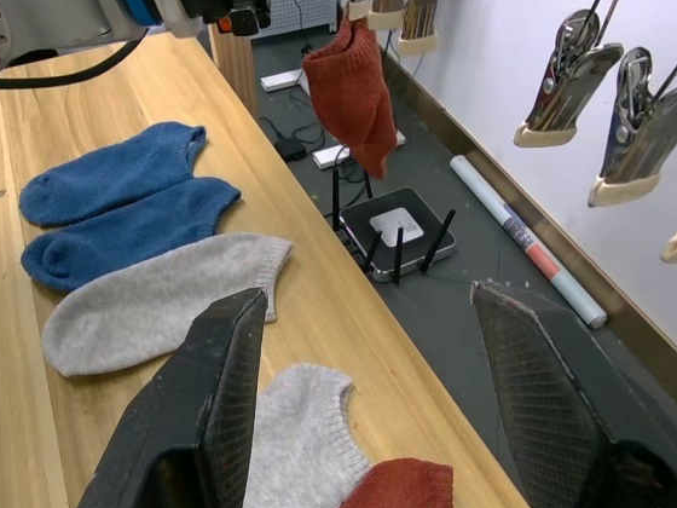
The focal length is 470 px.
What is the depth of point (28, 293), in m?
0.369
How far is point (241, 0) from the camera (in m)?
0.236
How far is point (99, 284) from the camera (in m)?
0.350
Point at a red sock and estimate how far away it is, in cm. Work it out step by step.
Pixel: (404, 498)
Endpoints: (347, 499), (451, 499)
Size in the image = 451 − 347 = 104 px
Real size ≈ 5.8 cm
Distance from the camera = focal length × real size ÷ size in the image = 470 × 5.8 ÷ 104 = 26.2 cm
